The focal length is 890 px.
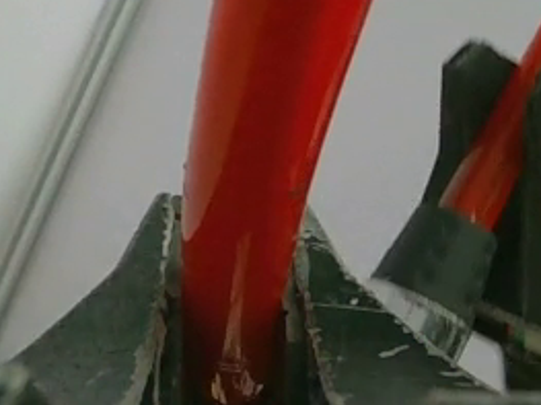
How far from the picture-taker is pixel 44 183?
980 mm

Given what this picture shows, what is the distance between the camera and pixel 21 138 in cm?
94.3

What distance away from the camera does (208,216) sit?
0.312 feet

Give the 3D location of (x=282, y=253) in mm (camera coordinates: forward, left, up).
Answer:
(99, -1, -5)

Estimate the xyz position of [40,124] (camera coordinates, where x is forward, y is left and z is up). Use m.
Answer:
(0.965, 0.254, 0.086)

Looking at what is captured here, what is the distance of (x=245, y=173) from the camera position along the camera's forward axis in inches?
3.55

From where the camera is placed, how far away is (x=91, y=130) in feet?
3.27

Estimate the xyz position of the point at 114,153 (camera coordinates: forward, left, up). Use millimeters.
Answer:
(983, 175, 56)

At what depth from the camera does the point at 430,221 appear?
8.87 inches

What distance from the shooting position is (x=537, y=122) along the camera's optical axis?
0.674ft

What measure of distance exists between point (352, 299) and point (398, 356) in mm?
17

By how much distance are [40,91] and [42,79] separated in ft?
0.04

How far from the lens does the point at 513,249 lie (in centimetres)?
23.1

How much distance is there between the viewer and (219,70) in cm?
8.5

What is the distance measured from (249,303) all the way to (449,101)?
0.392 ft
